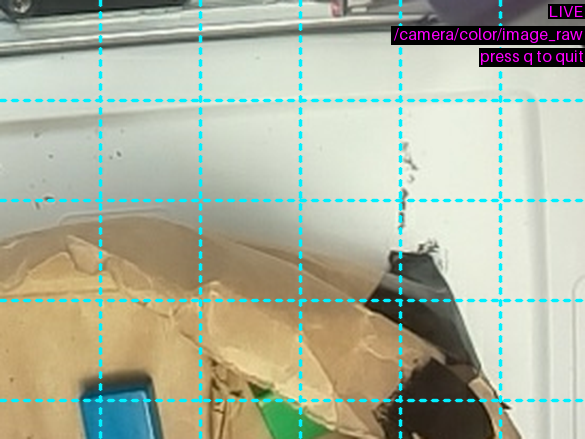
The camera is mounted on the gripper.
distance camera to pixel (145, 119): 28.4 cm
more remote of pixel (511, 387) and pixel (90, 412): pixel (511, 387)
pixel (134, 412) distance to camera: 27.5 cm
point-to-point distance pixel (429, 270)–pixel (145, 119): 13.4 cm
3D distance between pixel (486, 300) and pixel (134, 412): 15.7 cm
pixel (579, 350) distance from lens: 32.1 cm
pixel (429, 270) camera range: 30.4 cm
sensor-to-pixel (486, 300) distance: 31.4 cm
